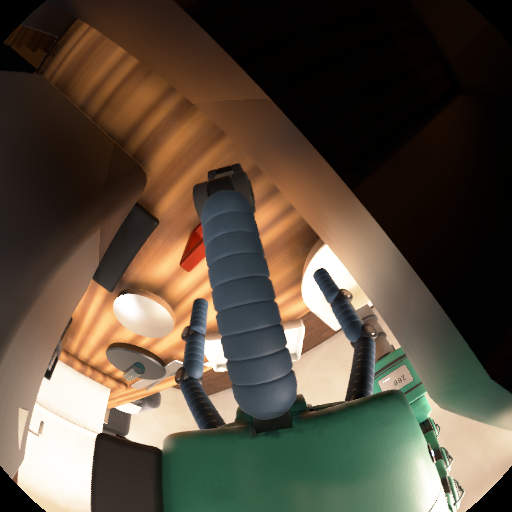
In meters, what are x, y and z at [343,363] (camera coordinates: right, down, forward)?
(0.897, 1.102, 1.705)

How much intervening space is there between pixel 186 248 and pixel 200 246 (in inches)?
1.51

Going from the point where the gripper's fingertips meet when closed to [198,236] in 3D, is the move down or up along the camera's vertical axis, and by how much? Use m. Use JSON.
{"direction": "up", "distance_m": 0.029}

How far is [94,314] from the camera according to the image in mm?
335

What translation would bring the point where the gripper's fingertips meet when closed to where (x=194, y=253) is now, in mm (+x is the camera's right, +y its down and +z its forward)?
(-58, -6, 19)

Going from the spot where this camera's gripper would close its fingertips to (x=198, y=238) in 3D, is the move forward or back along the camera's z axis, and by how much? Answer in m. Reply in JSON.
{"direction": "forward", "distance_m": 0.078}

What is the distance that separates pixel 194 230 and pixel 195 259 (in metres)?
0.075

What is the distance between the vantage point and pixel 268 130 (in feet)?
0.084

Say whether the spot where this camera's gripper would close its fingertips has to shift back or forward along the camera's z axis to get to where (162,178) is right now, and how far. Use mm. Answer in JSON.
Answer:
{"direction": "forward", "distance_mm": 49}

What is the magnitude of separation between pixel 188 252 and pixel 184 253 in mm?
15

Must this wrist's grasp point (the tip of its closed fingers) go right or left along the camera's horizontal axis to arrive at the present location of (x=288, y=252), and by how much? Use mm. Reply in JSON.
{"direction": "right", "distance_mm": 55}

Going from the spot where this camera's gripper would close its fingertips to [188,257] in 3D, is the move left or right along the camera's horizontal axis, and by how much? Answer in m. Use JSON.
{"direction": "left", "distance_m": 0.066}

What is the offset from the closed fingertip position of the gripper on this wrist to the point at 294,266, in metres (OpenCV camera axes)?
(0.067, 0.014, 0.150)

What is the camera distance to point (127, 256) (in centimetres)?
25.4

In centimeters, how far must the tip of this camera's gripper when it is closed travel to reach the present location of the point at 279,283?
17.7

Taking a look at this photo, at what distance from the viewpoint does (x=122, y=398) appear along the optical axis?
0.652 meters

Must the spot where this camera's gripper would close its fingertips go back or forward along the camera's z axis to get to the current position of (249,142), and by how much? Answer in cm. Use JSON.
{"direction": "back", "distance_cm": 11.1}

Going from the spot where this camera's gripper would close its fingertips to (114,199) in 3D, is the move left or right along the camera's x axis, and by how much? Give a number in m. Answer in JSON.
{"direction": "left", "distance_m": 0.115}

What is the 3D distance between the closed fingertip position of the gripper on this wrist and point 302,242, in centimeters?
15.0

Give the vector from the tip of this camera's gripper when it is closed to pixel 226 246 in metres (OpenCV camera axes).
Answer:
(-0.003, -0.005, -0.129)
